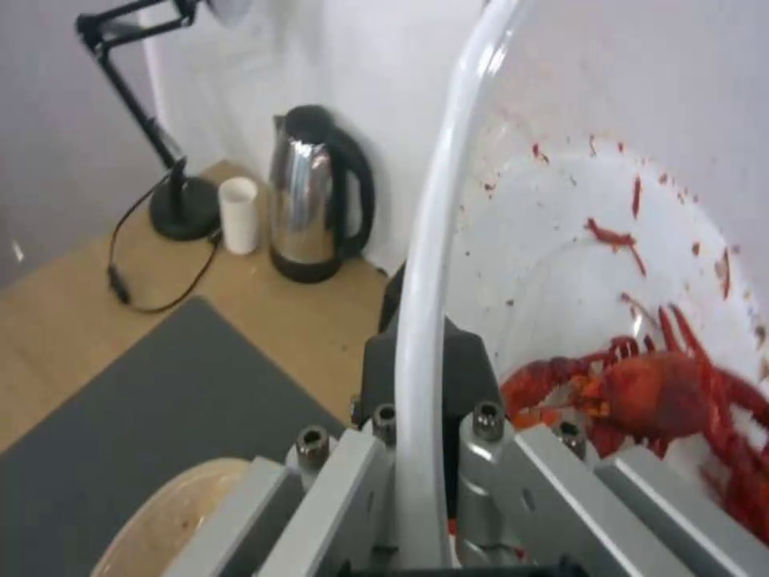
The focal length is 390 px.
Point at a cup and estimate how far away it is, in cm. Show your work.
Pixel: (239, 215)
Opposite edges: (221, 216), (257, 215)
Apparent size = sqrt((257 - 221)^2 + (216 - 215)^2) = 36 px
Real size: about 6.9 cm
Distance = focal length * real size / apparent size = 390 * 6.9 / 36 = 74.8 cm
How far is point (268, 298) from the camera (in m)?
0.725
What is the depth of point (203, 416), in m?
0.579
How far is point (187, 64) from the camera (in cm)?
92.9
